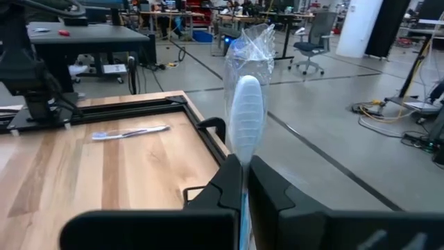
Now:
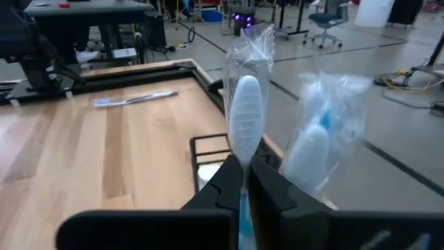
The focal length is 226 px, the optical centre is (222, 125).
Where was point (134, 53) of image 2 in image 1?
[124, 70]
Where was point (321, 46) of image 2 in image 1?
[305, 73]
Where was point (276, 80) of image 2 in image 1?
hidden
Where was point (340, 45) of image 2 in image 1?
[322, 73]
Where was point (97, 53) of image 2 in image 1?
[86, 67]
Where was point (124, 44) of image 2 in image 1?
[114, 60]
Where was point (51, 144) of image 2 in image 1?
[52, 177]
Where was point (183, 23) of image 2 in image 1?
[174, 42]
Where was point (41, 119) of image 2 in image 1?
[41, 150]
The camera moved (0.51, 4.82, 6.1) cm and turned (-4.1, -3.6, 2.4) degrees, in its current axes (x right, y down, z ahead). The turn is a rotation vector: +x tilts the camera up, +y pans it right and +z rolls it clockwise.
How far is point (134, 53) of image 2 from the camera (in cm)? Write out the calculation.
Match in image 1: (124, 70)
Lens distortion: small
Without the rotation = (124, 70) rotated by (4.1, 3.6, -2.4) degrees = (136, 58)
Parallax in y = 58 - 53 = 5 px, too small to triangulate
Depth ~ 325.9 cm
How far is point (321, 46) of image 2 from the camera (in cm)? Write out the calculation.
Match in image 1: (305, 73)
Lens distortion: small
Without the rotation = (305, 73) rotated by (4.1, 3.6, -2.4) degrees = (321, 50)
Parallax in y = 50 - 46 = 4 px, too small to triangulate
Depth ~ 404.3 cm
